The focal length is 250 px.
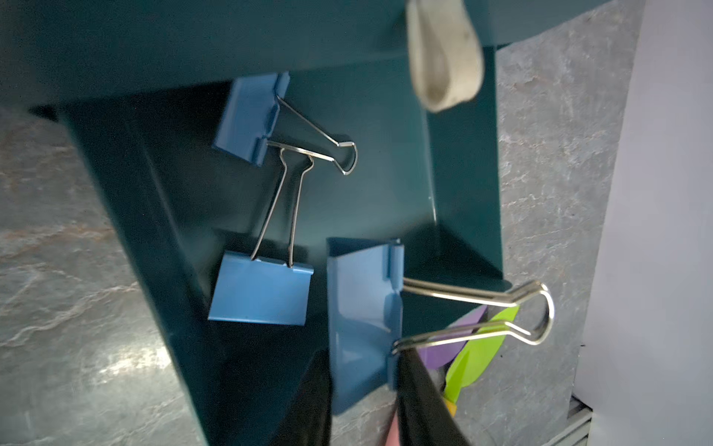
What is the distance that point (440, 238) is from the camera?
216mm

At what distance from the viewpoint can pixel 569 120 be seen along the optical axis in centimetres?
29.2

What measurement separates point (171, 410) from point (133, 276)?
7.9cm

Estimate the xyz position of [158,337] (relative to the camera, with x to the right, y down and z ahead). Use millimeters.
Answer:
(-113, 62, 140)

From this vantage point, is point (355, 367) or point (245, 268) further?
point (245, 268)

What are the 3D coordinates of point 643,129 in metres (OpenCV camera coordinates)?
(0.434, -0.129, 0.379)

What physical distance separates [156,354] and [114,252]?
2.27 inches

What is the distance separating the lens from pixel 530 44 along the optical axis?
0.24 m

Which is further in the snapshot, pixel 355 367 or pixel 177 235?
pixel 177 235

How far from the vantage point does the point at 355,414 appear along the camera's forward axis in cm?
20.7

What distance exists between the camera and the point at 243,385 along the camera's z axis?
0.13 metres

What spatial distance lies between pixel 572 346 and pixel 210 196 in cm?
49.8

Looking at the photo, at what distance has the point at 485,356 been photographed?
0.866 feet

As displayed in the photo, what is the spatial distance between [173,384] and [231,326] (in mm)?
43

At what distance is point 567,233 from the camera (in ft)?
1.06

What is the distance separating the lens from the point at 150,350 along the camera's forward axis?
0.14m
